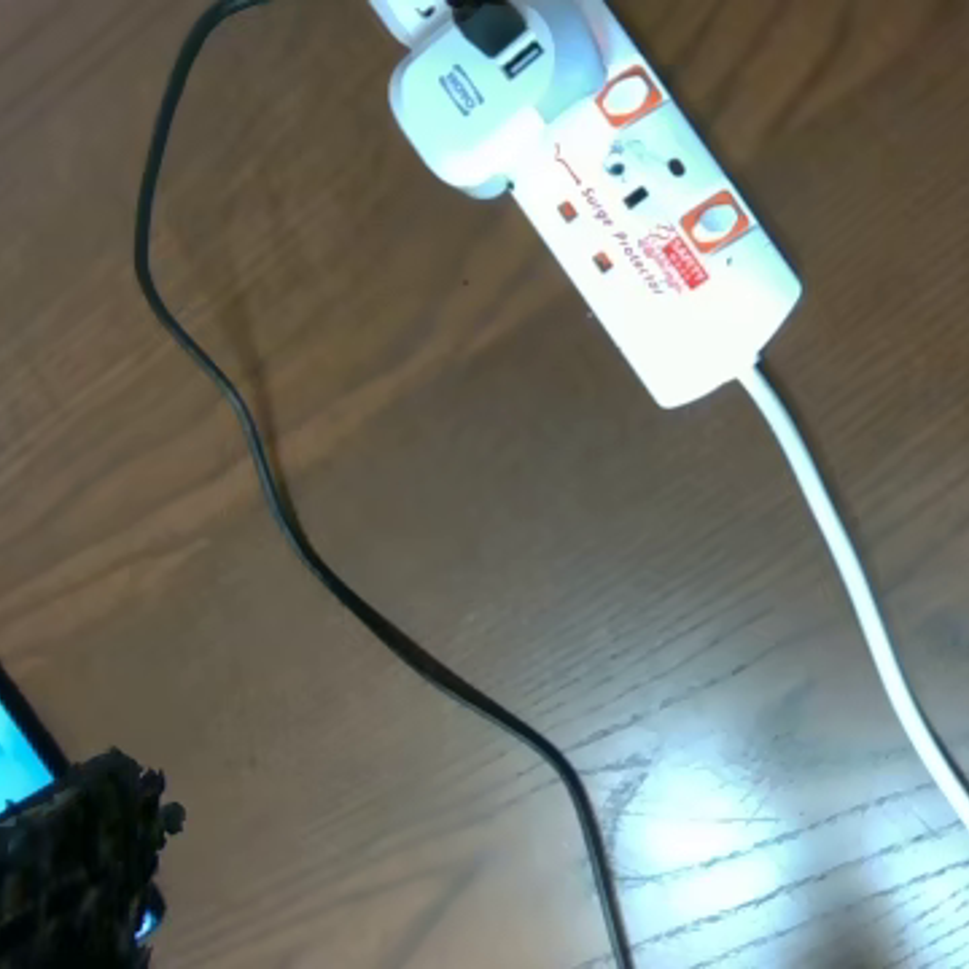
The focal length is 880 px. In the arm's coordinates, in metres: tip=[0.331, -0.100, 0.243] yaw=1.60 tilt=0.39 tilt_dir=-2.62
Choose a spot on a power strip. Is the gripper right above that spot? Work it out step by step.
Power strip: at (633, 205)
Spot straight below the gripper: (680, 519)
Gap right in the picture ≈ -0.017 m
Gap up in the picture ≈ 0.115 m
Picture right, in the arm's axes = (cos(yaw), sin(yaw)) = (cos(1.60), sin(1.60)) = (-0.029, 1.000)
Picture up, in the arm's axes = (-sin(yaw), cos(yaw)) = (-1.000, -0.029)
Move = gap right × picture right + gap up × picture up = -0.017 × (-0.029, 1.000) + 0.115 × (-1.000, -0.029) = (-0.115, -0.020) m
Goal = tip + move = (0.331, -0.100) + (-0.115, -0.020) = (0.216, -0.120) m
Length of the move = √((-0.115)² + (-0.020)²) = 0.117 m
Lined up (within 0.02 m)? 0.117 ≥ 0.02, so no
